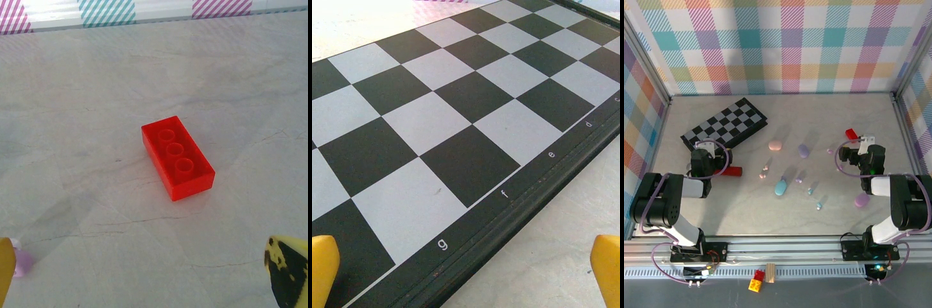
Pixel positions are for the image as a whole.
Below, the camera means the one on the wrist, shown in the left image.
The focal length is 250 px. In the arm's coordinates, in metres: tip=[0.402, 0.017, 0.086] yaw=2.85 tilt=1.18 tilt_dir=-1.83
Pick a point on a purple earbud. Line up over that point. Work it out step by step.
Purple earbud: pixel (21, 263)
Spot straight below the gripper: (149, 297)
Error right in the picture ≈ -0.078 m
Error up in the picture ≈ 0.018 m
Picture right, in the arm's axes = (cos(yaw), sin(yaw)) = (cos(2.85), sin(2.85)) = (-0.958, 0.287)
Picture up, in the arm's axes = (-sin(yaw), cos(yaw)) = (-0.287, -0.958)
Move = error right * picture right + error up * picture up = -0.078 * (-0.958, 0.287) + 0.018 * (-0.287, -0.958) = (0.070, -0.040) m
Goal = tip + move = (0.402, 0.017) + (0.070, -0.040) = (0.472, -0.023) m
Distance to move = sqrt(0.070^2 + (-0.040)^2) = 0.081 m
Lined up already (within 0.02 m)? 0.081 >= 0.02, so no
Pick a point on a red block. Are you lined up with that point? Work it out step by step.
Red block: pixel (177, 158)
Spot straight below the gripper: (149, 297)
Error right in the picture ≈ 0.025 m
Error up in the picture ≈ 0.084 m
Picture right, in the arm's axes = (cos(yaw), sin(yaw)) = (cos(2.85), sin(2.85)) = (-0.958, 0.287)
Picture up, in the arm's axes = (-sin(yaw), cos(yaw)) = (-0.287, -0.958)
Move = error right * picture right + error up * picture up = 0.025 * (-0.958, 0.287) + 0.084 * (-0.287, -0.958) = (-0.048, -0.073) m
Goal = tip + move = (0.402, 0.017) + (-0.048, -0.073) = (0.354, -0.056) m
Distance to move = sqrt((-0.048)^2 + (-0.073)^2) = 0.087 m
Lined up (within 0.02 m)? 0.087 >= 0.02, so no
